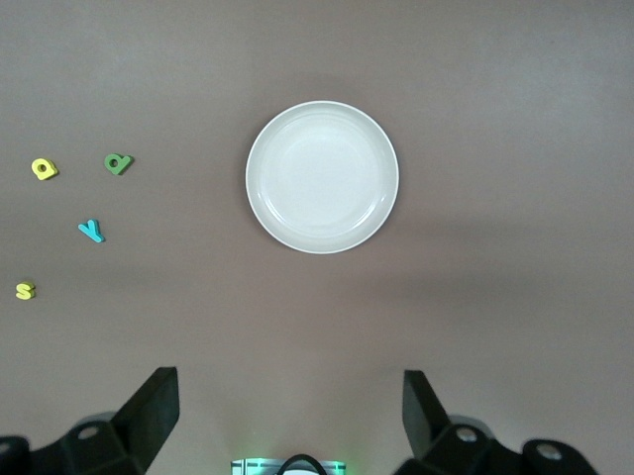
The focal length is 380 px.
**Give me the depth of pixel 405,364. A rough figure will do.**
Approx. 599 millimeters

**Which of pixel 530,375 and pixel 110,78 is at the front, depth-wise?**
Pixel 110,78

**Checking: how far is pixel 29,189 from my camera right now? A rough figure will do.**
Approx. 513 millimeters

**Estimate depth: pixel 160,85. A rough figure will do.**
Approx. 482 millimeters

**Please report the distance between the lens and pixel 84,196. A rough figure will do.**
Approx. 518 millimeters

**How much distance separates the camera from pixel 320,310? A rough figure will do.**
Approx. 571 millimeters

